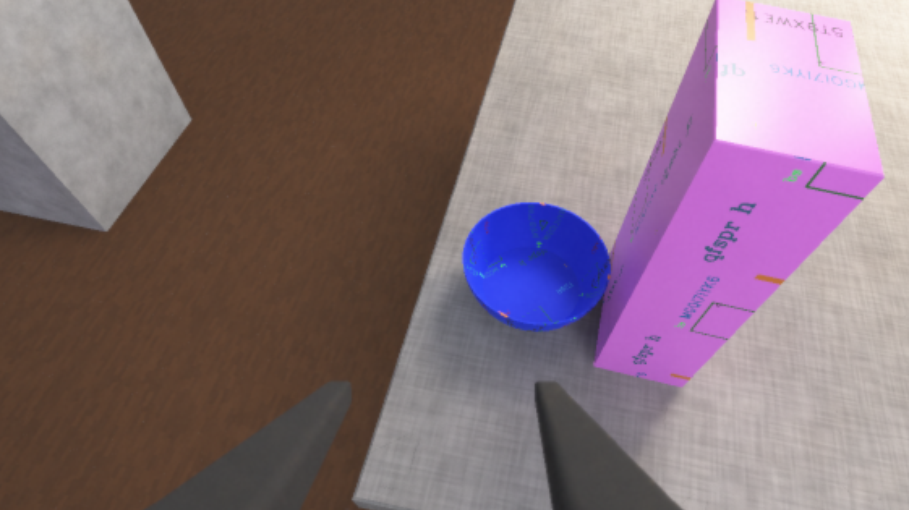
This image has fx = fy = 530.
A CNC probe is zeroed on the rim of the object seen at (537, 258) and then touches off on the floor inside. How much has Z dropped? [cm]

~3.7 centimeters

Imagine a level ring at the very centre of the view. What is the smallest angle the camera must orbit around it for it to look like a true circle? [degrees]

~35°

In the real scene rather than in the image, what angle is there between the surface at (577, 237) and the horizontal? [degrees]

~70°

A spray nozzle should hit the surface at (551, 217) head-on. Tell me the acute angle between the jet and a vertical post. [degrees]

~74°

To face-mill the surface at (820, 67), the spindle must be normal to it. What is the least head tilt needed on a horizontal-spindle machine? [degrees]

~90°

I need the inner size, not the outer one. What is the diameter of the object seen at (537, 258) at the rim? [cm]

~10.5 centimeters

